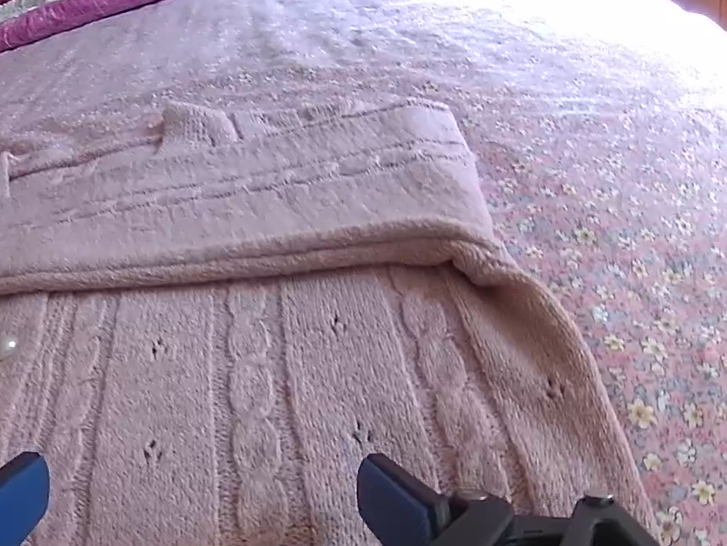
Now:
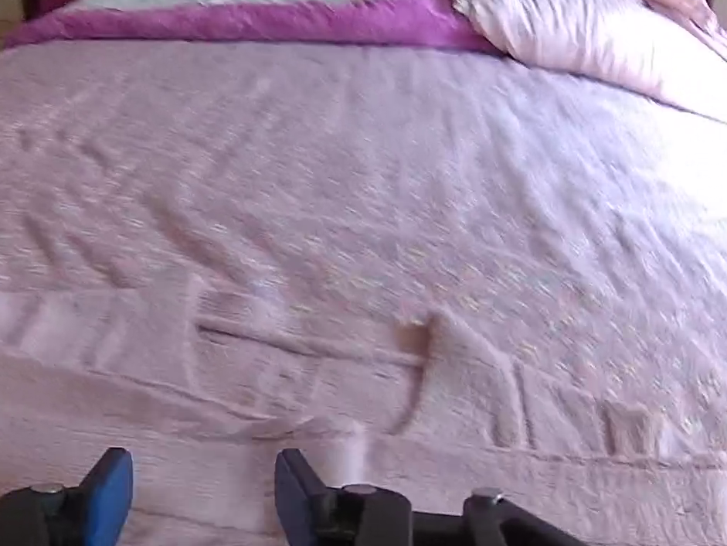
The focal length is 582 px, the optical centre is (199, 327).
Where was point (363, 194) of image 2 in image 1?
[136, 82]
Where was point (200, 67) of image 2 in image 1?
[19, 62]
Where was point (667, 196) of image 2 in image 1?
[416, 10]
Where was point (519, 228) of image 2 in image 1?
[260, 60]
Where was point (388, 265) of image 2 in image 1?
[147, 107]
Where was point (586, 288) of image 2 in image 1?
[311, 71]
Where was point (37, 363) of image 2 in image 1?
out of view
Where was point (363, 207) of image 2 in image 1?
[134, 88]
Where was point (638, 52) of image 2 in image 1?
out of view
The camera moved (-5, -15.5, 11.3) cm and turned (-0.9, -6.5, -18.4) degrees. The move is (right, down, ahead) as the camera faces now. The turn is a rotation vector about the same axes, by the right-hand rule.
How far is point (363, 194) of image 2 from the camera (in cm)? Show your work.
In image 1: (136, 82)
Lens distortion: too large to triangulate
Estimated depth ≈ 45.2 cm
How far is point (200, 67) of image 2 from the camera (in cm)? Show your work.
In image 1: (19, 62)
Lens distortion: too large to triangulate
Estimated depth ≈ 84.6 cm
